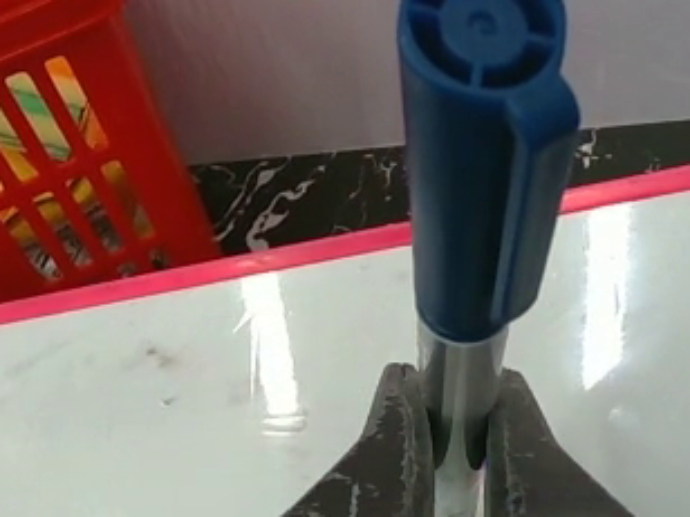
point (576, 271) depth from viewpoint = 20.2 cm
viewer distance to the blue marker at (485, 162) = 6.5 cm
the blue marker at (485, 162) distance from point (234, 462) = 17.1 cm
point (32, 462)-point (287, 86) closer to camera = point (32, 462)
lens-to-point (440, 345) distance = 9.9 cm
